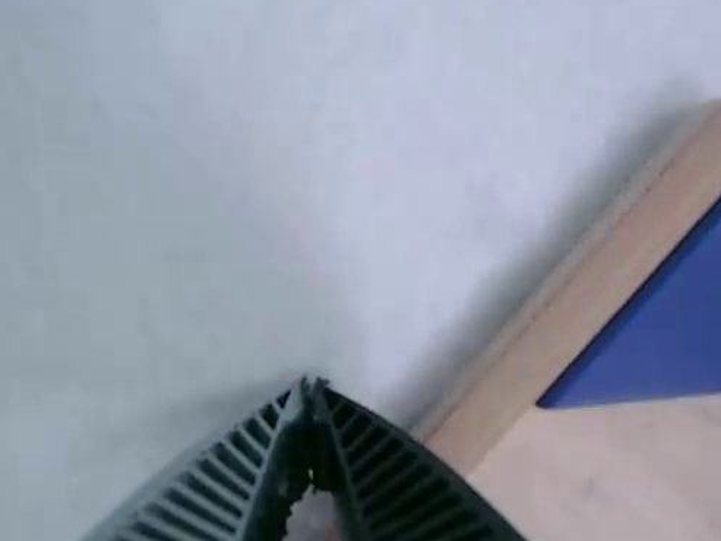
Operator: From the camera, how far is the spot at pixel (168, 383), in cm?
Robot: approx. 12.6cm
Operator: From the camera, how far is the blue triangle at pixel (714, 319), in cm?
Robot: approx. 11.9cm
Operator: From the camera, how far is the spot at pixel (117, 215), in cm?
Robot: approx. 11.9cm
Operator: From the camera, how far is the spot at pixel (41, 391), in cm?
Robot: approx. 12.4cm
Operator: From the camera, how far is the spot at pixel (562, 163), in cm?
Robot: approx. 12.1cm
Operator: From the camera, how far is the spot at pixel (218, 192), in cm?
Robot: approx. 11.9cm
